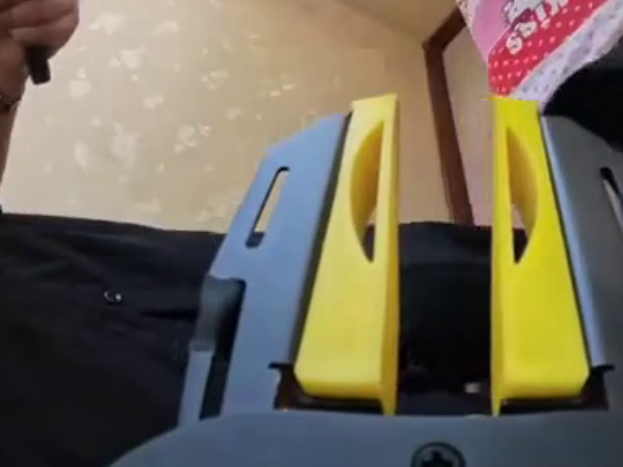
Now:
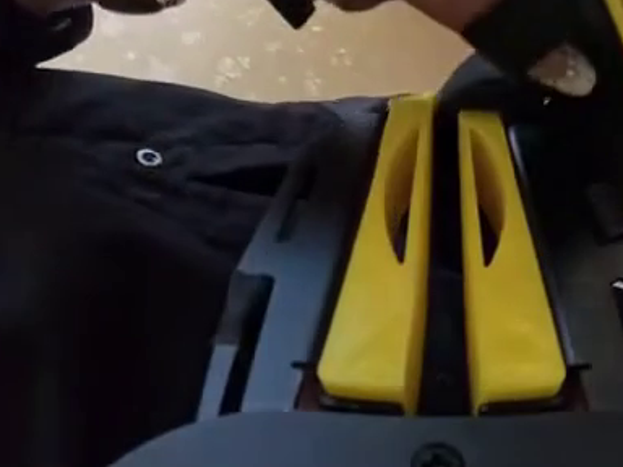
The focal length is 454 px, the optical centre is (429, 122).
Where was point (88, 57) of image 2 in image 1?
[47, 120]
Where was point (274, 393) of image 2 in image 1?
on the gripper
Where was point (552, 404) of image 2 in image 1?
on the gripper
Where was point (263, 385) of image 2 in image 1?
on the gripper
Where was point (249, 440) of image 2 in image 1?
on the gripper
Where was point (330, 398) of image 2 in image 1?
on the gripper
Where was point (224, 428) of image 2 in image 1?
on the gripper
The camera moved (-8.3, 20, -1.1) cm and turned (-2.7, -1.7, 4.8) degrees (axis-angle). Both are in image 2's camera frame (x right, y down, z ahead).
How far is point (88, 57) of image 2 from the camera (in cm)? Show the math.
Same point in image 1: (47, 120)
Lens distortion: too large to triangulate
Depth ≈ 98.7 cm
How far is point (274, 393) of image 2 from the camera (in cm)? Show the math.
Same point in image 1: it moves with the camera, so can't triangulate
Depth ≈ 5.8 cm
